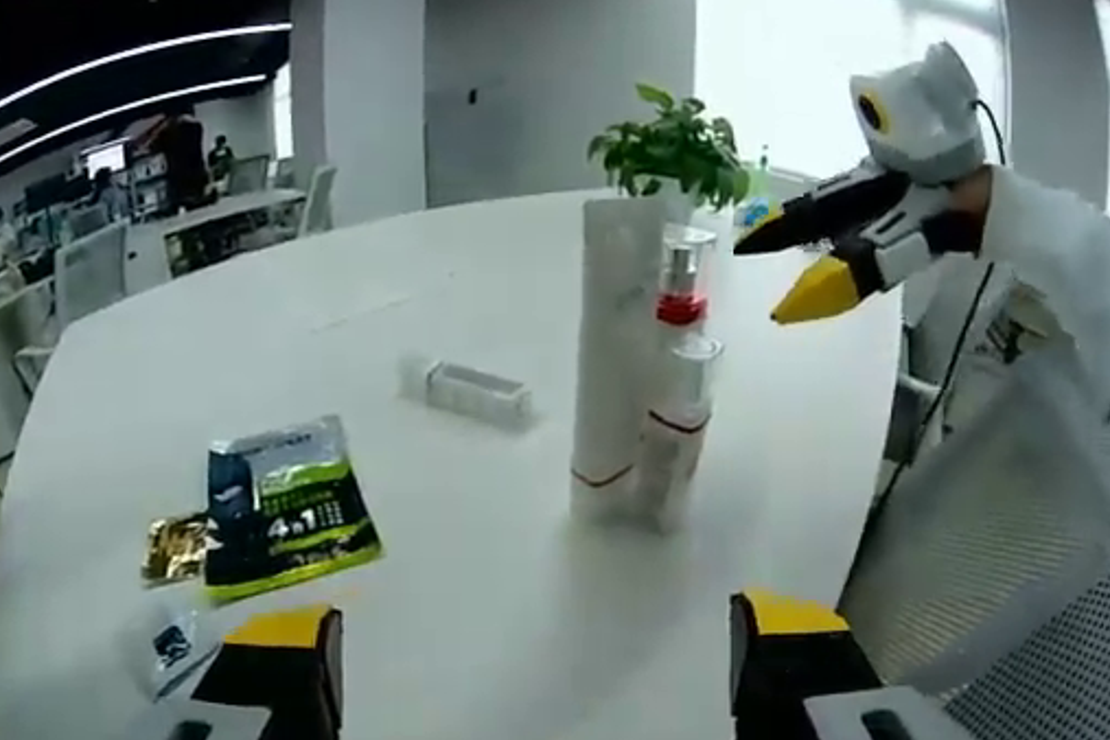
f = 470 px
**Question:** From the camera, which is not to the right of the other, the potted plant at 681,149 or the green packet at 287,511?
(a) the potted plant
(b) the green packet
**Answer:** (b)

**Question:** If this photo were mirrored left-to-right, would the potted plant appear on the right or left of the green packet at 287,511?
(a) left
(b) right
**Answer:** (a)

